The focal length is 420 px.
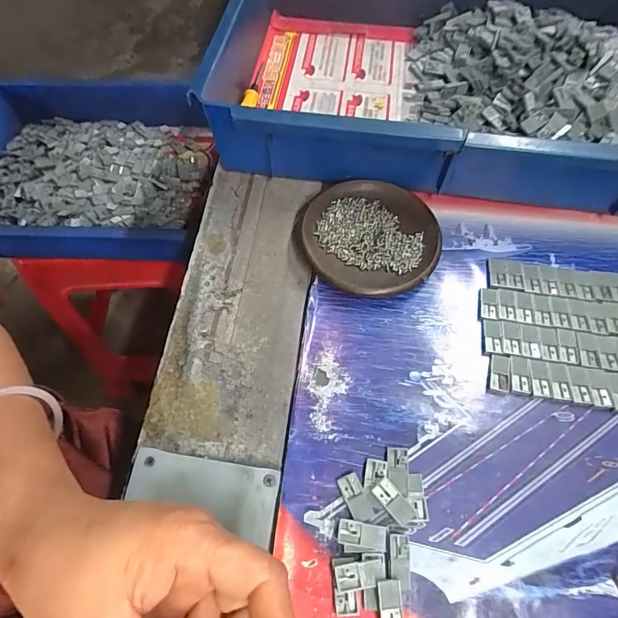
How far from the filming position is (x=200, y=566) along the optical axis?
0.550ft

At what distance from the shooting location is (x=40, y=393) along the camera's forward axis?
0.260m

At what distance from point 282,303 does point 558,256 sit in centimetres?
23.4

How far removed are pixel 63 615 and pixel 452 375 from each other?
0.257m

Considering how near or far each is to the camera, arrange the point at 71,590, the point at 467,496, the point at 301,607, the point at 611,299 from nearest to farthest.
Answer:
the point at 71,590
the point at 301,607
the point at 467,496
the point at 611,299

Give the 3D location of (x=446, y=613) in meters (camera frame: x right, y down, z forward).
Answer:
(0.078, 0.174, 0.239)

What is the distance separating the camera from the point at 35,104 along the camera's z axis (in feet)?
2.132

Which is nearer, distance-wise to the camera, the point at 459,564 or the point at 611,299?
the point at 459,564

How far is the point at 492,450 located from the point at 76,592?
0.245m

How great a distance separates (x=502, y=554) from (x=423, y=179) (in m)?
0.280

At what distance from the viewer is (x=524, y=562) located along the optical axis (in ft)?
0.823

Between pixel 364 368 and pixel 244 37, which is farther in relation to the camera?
pixel 244 37

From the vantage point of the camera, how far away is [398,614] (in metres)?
0.234

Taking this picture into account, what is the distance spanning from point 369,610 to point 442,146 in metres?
0.310

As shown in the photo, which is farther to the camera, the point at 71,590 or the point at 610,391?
the point at 610,391

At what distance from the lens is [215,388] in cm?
30.1

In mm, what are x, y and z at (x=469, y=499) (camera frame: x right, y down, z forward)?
(102, 121, 268)

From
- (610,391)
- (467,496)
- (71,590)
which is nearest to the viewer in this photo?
(71,590)

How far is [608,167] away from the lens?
0.314m

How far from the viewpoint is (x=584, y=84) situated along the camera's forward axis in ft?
1.321

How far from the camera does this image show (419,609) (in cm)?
24.0

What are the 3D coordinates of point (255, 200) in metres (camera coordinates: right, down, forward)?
(-0.049, -0.098, 0.384)

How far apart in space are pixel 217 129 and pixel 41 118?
491 millimetres
